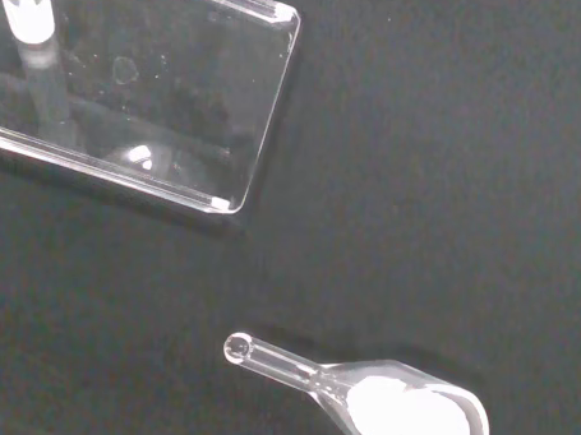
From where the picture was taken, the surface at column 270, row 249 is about 31 cm away.
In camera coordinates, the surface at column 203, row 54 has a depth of 33 cm.
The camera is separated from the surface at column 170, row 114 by 32 cm.
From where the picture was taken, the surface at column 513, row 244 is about 34 cm away.
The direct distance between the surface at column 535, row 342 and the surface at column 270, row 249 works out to 12 cm.
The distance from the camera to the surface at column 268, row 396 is 30 cm.
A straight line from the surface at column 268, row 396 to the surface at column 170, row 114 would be 12 cm long.
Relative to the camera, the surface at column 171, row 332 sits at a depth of 30 cm.
